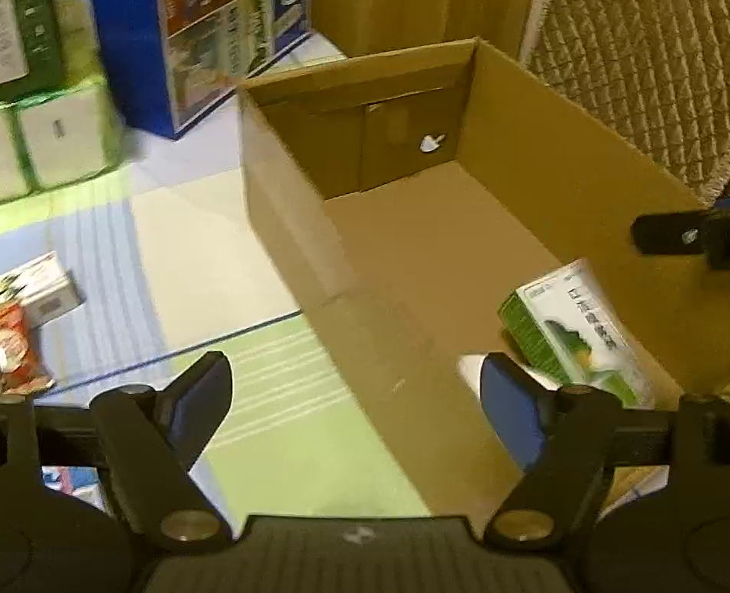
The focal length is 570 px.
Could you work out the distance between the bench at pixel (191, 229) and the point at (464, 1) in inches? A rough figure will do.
26 inches
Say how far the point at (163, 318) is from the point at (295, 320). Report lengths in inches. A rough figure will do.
4 inches
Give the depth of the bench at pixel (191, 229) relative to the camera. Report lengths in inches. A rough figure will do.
18 inches
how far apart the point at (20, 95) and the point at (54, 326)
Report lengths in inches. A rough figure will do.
8 inches
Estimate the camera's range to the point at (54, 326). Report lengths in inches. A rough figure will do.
15 inches
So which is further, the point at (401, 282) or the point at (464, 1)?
The point at (464, 1)
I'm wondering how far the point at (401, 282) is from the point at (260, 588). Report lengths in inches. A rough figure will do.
15 inches
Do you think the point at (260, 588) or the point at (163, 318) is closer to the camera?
The point at (260, 588)
